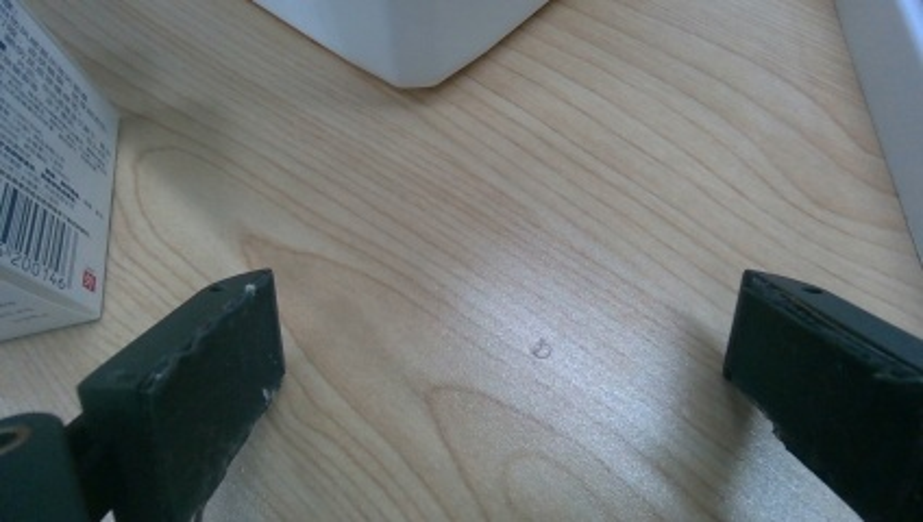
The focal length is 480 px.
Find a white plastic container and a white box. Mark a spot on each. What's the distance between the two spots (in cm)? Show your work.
White plastic container: at (412, 40), depth ≈ 10.4 cm
White box: at (59, 120), depth ≈ 10.4 cm
Difference across the image ≈ 8.0 cm
Depth difference = 10.4 - 10.4 = 0.0 cm
Total distance = √(difference across the image² + depth difference²) = √(8.0² + 0.0²) = 8.0 cm
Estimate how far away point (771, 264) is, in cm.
10.9
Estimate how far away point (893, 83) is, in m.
0.12
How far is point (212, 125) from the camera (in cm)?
12.9
